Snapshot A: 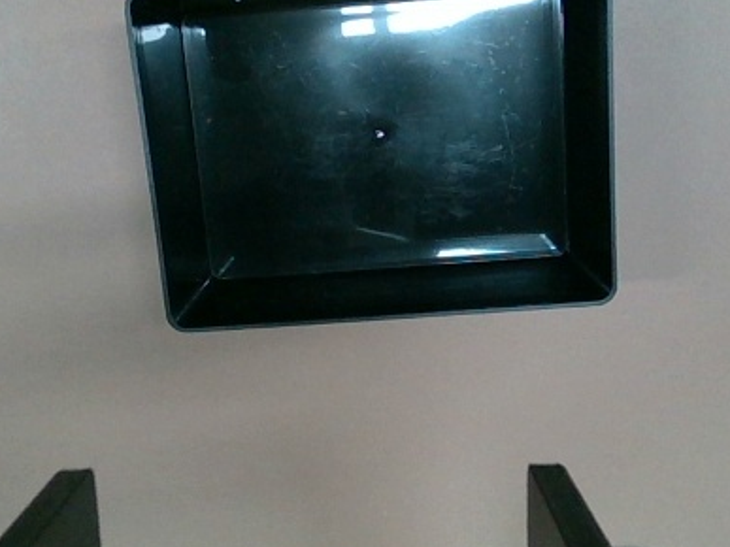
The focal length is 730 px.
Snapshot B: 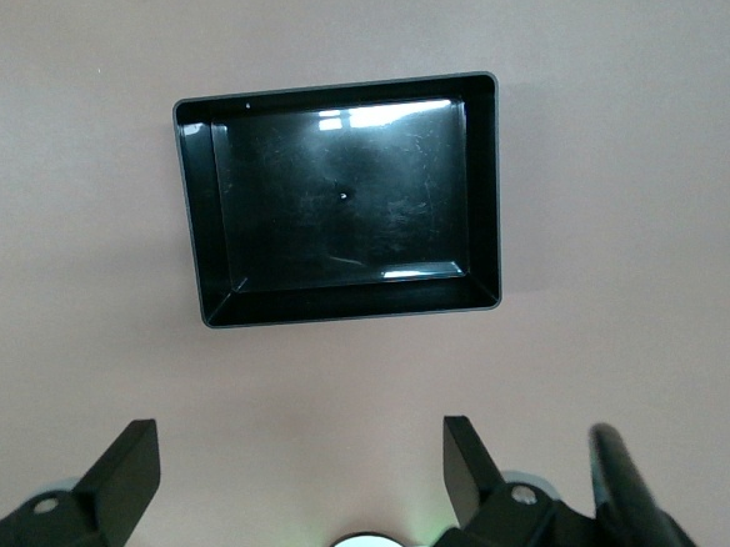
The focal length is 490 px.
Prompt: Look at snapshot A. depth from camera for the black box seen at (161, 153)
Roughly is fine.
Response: 529 mm

